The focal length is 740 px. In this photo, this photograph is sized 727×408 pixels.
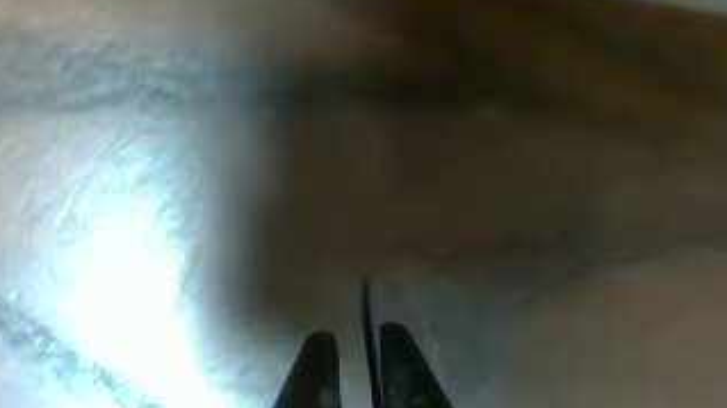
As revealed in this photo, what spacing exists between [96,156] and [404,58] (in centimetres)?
4.9

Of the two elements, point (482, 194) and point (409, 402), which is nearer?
point (409, 402)

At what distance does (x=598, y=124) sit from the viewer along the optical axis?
4.41 inches

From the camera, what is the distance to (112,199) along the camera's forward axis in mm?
113

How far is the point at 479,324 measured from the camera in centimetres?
12.0

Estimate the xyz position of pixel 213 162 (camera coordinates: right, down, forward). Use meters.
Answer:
(-0.023, -0.006, 0.112)

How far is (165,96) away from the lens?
109 millimetres

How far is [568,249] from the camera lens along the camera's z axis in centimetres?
11.7

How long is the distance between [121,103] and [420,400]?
0.063 m

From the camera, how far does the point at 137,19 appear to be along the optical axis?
106 millimetres

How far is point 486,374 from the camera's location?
0.400 ft

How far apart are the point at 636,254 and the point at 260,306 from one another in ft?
0.194

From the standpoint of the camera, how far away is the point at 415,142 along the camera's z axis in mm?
112

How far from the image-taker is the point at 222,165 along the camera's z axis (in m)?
0.112

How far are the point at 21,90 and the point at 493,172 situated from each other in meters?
0.072

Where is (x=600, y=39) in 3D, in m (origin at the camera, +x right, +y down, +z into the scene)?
(0.035, -0.024, 0.109)

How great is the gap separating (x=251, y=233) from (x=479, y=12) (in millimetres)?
48

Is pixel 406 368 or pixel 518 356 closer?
pixel 406 368

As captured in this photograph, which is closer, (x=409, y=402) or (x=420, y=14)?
(x=409, y=402)

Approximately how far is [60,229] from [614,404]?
9.2 cm

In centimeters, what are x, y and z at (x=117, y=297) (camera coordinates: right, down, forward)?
(-3.9, 1.4, 11.7)
